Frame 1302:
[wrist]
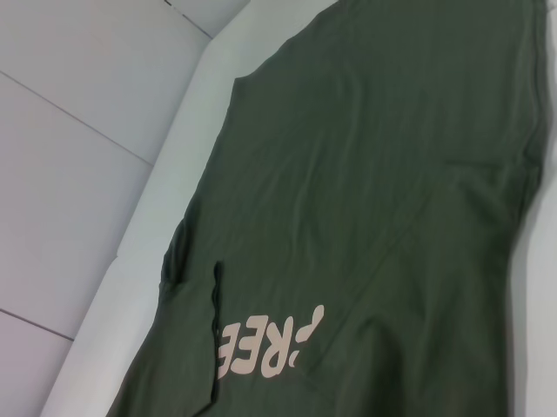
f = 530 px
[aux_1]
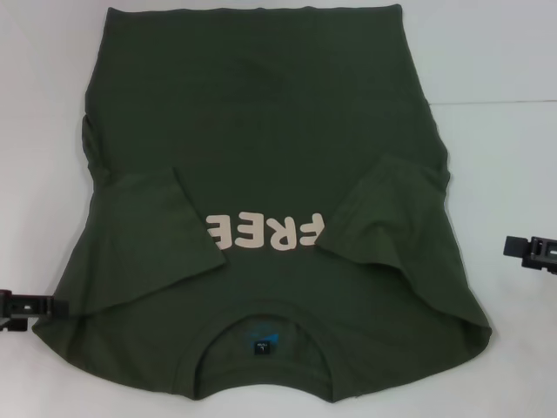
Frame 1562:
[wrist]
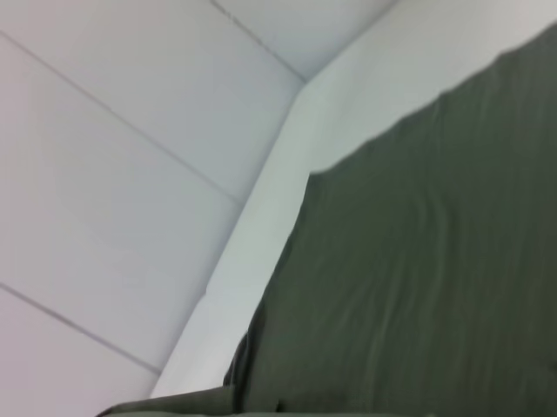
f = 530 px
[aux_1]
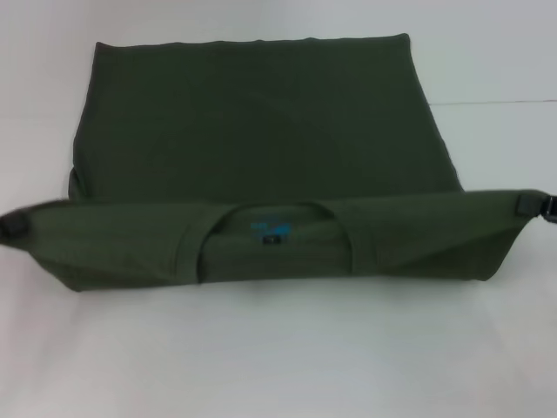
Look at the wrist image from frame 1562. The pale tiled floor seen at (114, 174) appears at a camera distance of 103.9cm.
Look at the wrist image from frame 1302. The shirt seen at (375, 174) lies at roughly 44.5cm from the camera.
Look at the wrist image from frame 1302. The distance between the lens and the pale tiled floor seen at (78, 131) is 105.5cm.
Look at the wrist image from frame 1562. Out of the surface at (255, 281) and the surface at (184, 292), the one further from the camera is the surface at (184, 292).
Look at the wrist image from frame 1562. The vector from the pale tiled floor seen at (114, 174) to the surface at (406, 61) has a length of 58.6cm.
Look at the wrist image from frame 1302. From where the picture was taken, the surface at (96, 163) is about 106.0cm away.
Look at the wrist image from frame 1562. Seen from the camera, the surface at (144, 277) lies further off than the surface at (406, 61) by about 17.7cm.
